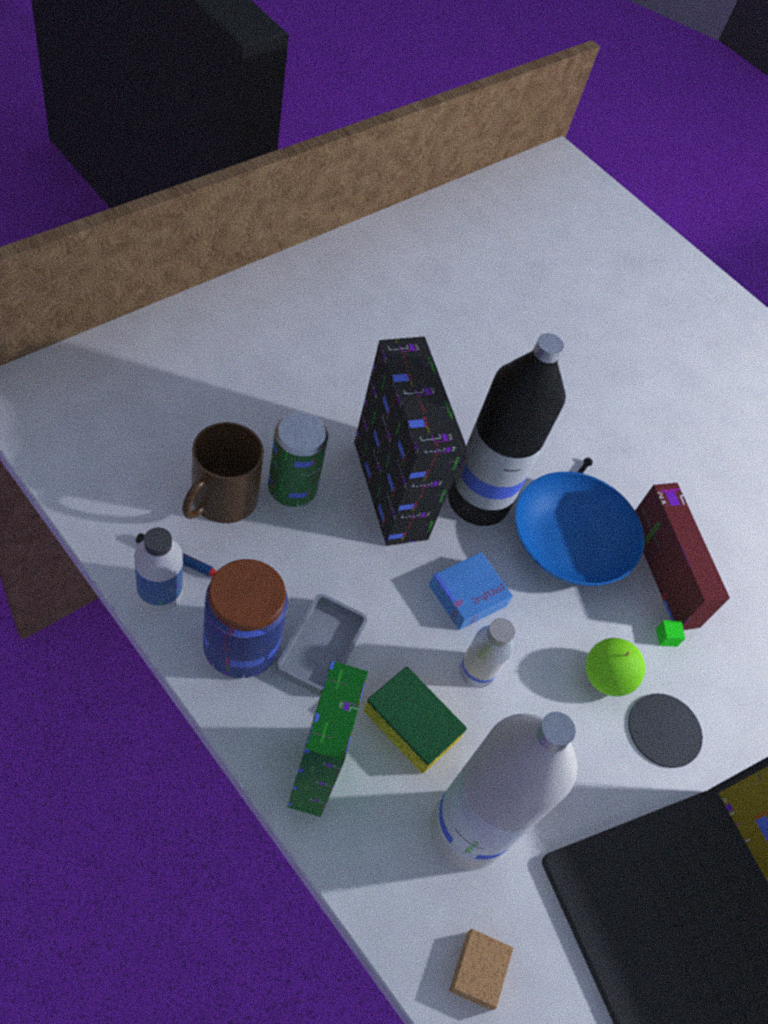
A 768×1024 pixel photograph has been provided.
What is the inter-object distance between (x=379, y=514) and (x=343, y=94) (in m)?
2.225

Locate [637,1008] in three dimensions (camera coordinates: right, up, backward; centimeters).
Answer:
(25.9, -50.8, -99.1)

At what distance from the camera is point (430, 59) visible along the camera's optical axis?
324.4 cm

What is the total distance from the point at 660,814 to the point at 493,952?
10.23 inches

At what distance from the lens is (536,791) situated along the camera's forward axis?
2.785ft

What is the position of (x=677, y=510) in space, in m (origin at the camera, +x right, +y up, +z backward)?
(0.383, 0.002, -1.264)

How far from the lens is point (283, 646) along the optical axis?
1154mm

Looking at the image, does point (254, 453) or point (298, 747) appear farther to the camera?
point (254, 453)

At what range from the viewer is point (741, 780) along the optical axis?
43.51 inches

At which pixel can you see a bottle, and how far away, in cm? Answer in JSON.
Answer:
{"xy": [509, 434], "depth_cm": 113.9}

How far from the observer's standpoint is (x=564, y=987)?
1001 mm

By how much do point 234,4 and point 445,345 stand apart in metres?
0.880

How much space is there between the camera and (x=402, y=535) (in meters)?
1.242

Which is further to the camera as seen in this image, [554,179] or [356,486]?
[554,179]

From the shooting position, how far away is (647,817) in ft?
3.623

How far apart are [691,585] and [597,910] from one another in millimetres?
411

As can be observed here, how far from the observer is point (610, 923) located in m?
1.032

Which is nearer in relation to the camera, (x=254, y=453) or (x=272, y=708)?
(x=272, y=708)
